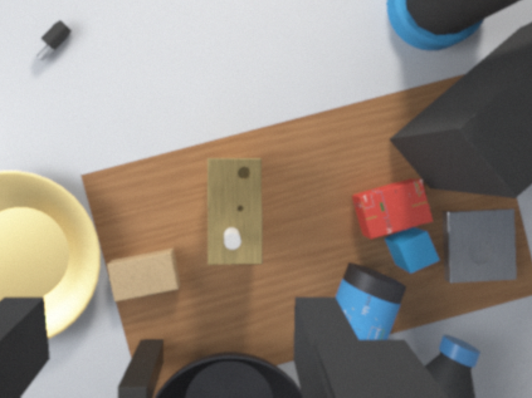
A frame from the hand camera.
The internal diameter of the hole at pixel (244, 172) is 0.010 meters.
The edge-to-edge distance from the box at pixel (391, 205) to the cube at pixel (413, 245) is 0.005 meters.
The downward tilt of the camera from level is 82 degrees.
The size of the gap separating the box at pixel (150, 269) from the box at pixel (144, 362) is 0.046 meters.
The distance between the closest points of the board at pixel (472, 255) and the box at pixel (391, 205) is 0.022 meters.
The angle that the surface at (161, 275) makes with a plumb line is 90 degrees.
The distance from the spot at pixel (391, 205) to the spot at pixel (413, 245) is 0.040 meters.
